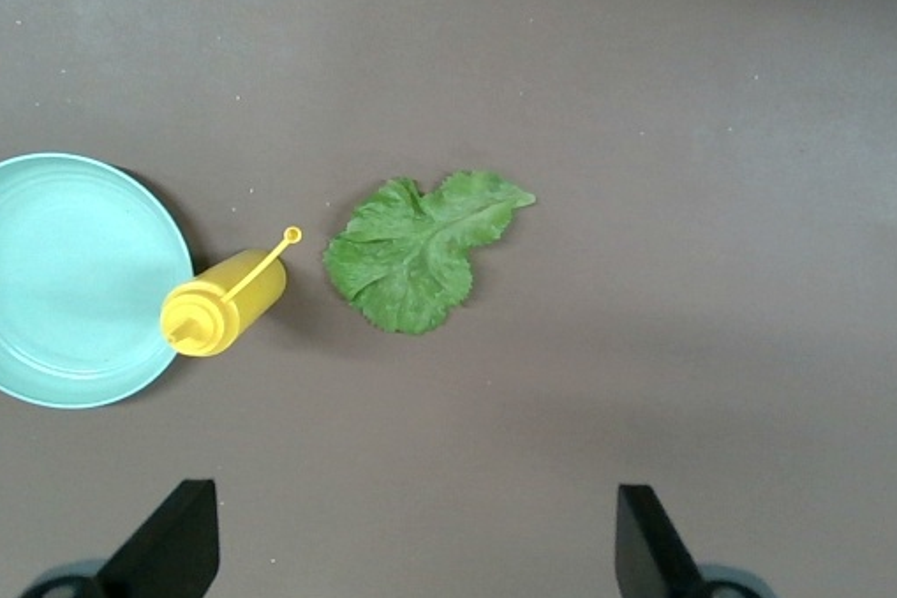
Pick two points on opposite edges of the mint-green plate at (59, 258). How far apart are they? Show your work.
Actual span ~ 19.8 cm
Edge pixels: (28, 402), (83, 157)
Apparent span = sqrt((83 - 28)**2 + (402 - 157)**2) = 251 px
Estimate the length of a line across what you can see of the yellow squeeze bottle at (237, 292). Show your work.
Actual span ~ 4.4 cm
Edge pixels: (221, 263), (253, 320)
Apparent span = sqrt((253 - 221)**2 + (320 - 263)**2) = 65 px
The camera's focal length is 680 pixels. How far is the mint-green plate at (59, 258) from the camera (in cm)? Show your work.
Depth = focal length * actual span / apparent span = 680 * 19.8 / 251 = 53.6 cm
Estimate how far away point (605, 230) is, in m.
0.558
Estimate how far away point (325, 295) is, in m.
0.554
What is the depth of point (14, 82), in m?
0.516
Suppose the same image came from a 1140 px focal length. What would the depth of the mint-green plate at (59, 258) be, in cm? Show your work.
Depth = focal length * actual span / apparent span = 1140 * 19.8 / 251 = 89.9 cm
